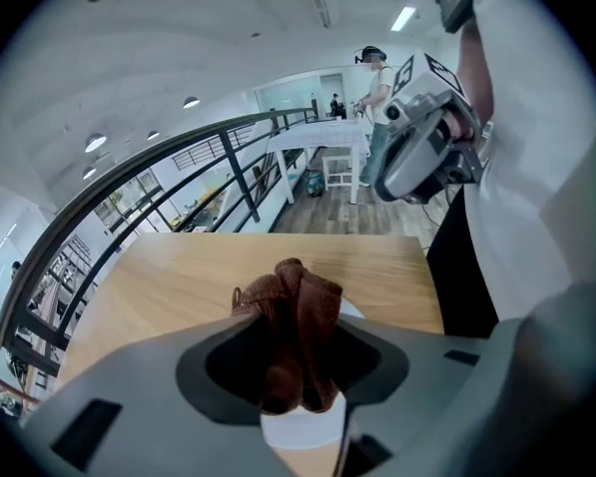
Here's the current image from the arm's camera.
Q: What's farther from the viewpoint: the black railing at x=169, y=181 or the spot at pixel x=336, y=143? Reply in plain English.
A: The black railing at x=169, y=181 is more distant.
Q: Report the depth value at the spot at pixel x=190, y=247. Reply in plain English.
A: I'd say 11.1 in.
Q: Between the spot at pixel x=190, y=247 and the black railing at x=169, y=181, how far is it? Reply in plain English.
A: Around 279.4 in, point to point.
Q: In this picture, how far from the camera is the spot at pixel x=340, y=130? Reply in plain English.
A: 43.1 in.
Q: the spot at pixel x=300, y=198 further from lens than the spot at pixel x=213, y=304
A: Yes.
